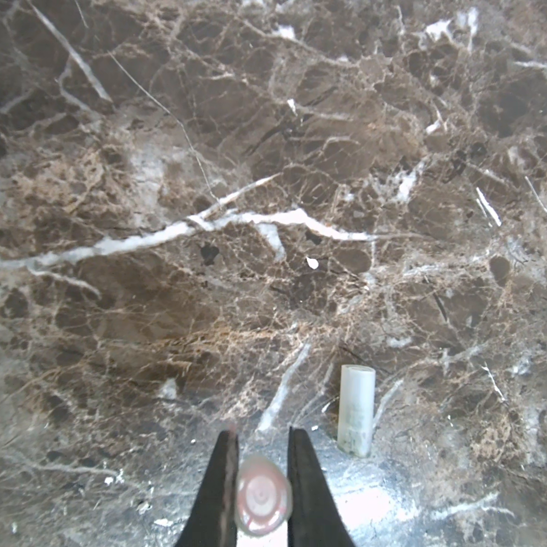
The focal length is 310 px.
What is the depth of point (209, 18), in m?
0.139
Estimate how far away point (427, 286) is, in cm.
16.6
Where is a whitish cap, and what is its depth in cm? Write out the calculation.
Pixel: (354, 409)
Endpoints: (338, 409), (373, 412)
Apparent span = sqrt((373 - 338)^2 + (412 - 409)^2) = 35 px
Real span ≈ 1.6 cm
Depth = focal length * real span / apparent span = 310 * 1.6 / 35 = 14.2 cm
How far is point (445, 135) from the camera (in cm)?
17.4
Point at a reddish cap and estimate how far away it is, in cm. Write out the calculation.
Pixel: (262, 498)
Endpoints: (237, 496), (291, 496)
Apparent span = 291 - 237 = 54 px
Real span ≈ 1.2 cm
Depth = focal length * real span / apparent span = 310 * 1.2 / 54 = 6.9 cm
